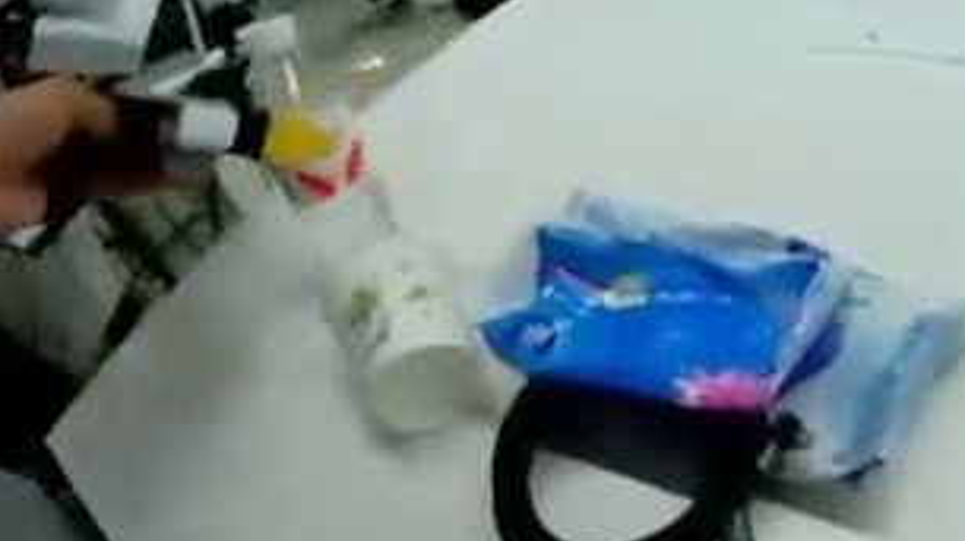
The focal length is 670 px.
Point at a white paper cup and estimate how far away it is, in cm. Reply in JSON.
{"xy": [393, 308], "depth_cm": 30.5}
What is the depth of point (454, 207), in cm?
47.6
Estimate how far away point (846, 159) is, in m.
0.361
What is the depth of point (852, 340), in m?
0.262
